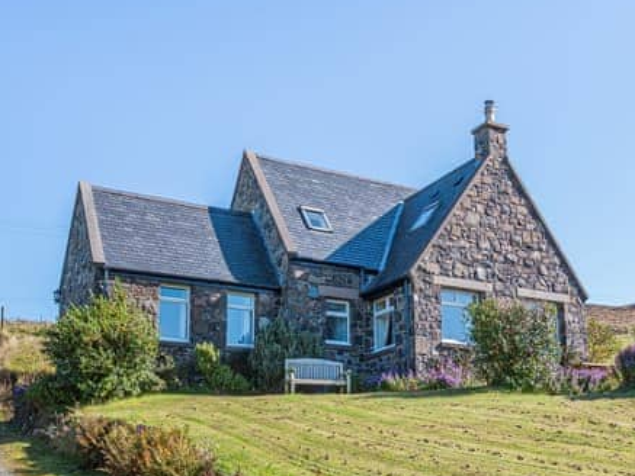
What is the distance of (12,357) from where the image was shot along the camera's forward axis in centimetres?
3315

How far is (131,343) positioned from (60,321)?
5.93ft

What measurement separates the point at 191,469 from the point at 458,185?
1706 cm

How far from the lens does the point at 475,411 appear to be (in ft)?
67.4

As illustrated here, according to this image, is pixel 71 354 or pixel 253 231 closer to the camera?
pixel 71 354

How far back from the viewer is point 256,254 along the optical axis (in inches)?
1219

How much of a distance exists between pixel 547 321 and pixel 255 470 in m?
12.3

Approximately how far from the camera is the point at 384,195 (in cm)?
3472

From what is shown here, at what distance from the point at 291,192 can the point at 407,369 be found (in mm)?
8199

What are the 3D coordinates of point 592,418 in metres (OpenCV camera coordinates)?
(5.53, 3.64, 19.23)

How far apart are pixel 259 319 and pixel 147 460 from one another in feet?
43.8

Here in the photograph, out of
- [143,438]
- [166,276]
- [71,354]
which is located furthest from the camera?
[166,276]

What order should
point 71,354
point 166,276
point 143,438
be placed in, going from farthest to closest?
point 166,276
point 71,354
point 143,438

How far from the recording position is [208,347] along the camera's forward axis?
2736 cm

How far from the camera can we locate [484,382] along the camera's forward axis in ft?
82.5

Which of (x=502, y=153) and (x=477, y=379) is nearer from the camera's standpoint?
(x=477, y=379)

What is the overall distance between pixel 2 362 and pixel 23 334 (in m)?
4.67

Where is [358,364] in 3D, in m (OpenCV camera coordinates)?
(1.22, 3.81, 29.02)

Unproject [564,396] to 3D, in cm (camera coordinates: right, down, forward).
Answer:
(591, 381, 2293)

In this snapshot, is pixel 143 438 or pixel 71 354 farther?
pixel 71 354

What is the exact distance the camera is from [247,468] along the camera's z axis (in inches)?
599

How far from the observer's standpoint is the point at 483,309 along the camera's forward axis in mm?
25143

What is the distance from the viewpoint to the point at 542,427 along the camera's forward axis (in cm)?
1838
